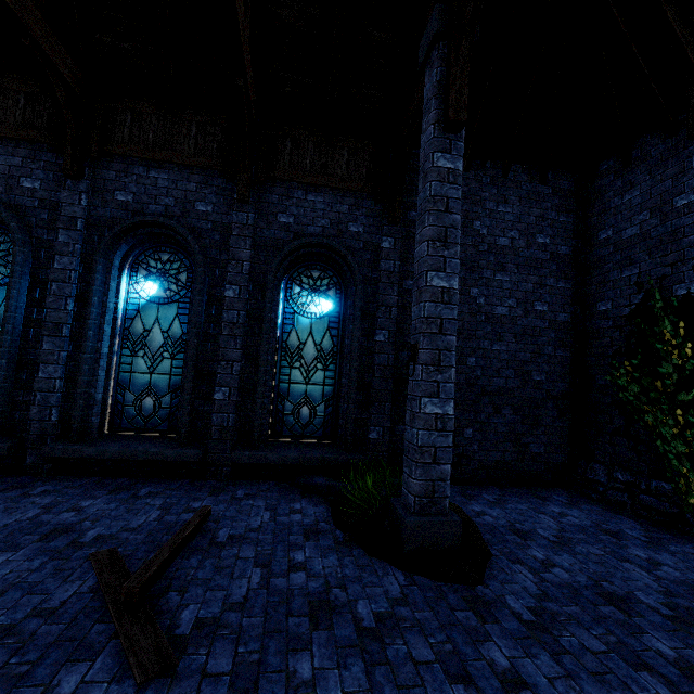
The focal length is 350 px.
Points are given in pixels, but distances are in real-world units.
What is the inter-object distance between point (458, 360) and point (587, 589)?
4.30 metres

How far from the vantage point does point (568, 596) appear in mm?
3545

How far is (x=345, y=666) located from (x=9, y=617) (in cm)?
267

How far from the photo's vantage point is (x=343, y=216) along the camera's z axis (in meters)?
7.16

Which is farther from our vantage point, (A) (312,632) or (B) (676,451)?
(B) (676,451)

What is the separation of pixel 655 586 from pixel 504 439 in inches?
141

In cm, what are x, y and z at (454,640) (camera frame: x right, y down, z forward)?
(88, 240, 284)

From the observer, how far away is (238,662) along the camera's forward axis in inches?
97.6

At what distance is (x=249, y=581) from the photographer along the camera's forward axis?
3422 mm

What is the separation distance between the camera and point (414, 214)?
24.3 feet

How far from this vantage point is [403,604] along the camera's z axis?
3.24 m

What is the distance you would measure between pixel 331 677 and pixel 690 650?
3047 millimetres

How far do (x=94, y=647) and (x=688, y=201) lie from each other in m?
9.47

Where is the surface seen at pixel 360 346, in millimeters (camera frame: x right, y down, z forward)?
(275, -11, 7027)

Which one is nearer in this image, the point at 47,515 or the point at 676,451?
the point at 47,515

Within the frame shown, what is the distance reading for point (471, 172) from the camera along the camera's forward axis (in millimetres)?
7691

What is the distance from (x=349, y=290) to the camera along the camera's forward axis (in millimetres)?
7031

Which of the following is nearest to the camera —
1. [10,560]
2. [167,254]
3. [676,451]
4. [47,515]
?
[10,560]

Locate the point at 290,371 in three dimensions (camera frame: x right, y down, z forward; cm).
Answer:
(-117, 50, 716)

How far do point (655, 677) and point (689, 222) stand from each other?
256 inches

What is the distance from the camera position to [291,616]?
9.77 ft

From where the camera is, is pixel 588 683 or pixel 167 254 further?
pixel 167 254

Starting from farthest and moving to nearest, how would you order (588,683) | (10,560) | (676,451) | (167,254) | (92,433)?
(167,254)
(92,433)
(676,451)
(10,560)
(588,683)
